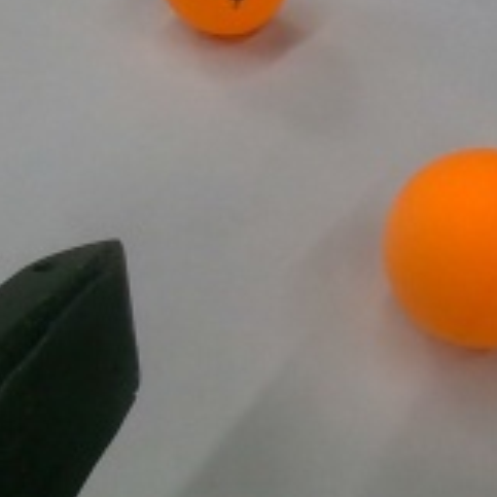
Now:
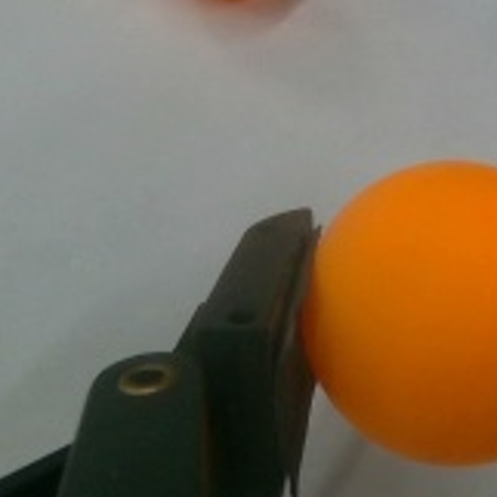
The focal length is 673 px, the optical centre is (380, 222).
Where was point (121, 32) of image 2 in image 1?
[119, 72]
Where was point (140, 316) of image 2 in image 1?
hidden
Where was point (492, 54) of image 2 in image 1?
[490, 93]
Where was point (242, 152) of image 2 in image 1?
[227, 182]
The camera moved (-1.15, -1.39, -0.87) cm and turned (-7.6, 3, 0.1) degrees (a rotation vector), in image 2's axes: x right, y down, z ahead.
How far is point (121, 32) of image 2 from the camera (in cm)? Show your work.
In image 1: (119, 72)
Lens distortion: small
With the camera's turn undone = (119, 72) rotated by (7.6, -3, -0.1) degrees = (66, -29)
Parallax in y = -29 − 32 = -61 px
Pixels from centre = -29 − 222 = -251 px
Depth = (focal length × move down − pixels from centre × move ahead) ÷ parallax = (673 × (-1.39) − (-251) × (-0.87)) ÷ (-61) = (-935.47 − 218.37) ÷ (-61) = -1153.84 ÷ (-61) = 18.9 cm
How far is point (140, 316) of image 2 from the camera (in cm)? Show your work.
In image 1: hidden, so can't triangulate
Depth by eye ≈ 14.3 cm
